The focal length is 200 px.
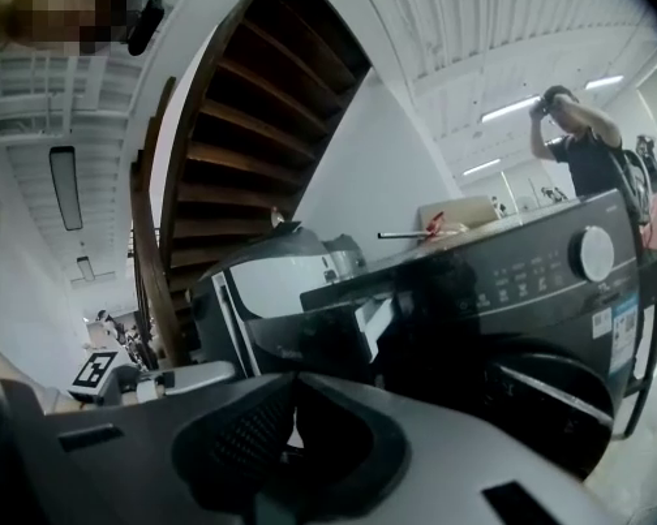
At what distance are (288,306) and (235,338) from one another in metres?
0.267

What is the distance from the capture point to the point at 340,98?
5.326ft

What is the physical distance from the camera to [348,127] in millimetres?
1692

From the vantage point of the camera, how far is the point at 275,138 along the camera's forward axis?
4.366 ft

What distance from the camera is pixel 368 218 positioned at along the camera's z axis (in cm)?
177.7

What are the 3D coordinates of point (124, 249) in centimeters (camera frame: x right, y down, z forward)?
(-350.1, -30.4, 233.3)

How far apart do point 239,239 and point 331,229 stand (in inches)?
35.77

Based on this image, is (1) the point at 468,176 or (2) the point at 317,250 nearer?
(2) the point at 317,250

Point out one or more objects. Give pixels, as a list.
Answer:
- sticker [623, 319]
- dial [592, 252]
- control panel [520, 285]

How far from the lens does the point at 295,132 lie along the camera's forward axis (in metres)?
1.548

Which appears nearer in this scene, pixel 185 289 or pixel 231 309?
pixel 231 309

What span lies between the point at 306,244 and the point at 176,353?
1.304 meters

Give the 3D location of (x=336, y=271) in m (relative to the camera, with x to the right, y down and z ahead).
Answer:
(0.041, 0.044, 0.944)

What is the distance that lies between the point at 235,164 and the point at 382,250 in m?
1.387

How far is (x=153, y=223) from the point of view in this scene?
1188mm

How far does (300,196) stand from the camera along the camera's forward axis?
197.5 centimetres

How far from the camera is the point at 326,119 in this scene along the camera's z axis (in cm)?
171.8

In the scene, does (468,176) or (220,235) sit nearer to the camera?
(220,235)
